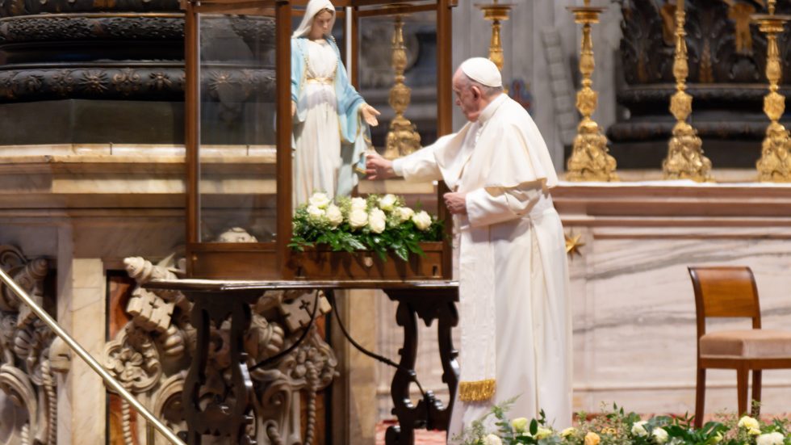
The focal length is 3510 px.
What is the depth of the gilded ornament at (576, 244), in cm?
1828.2
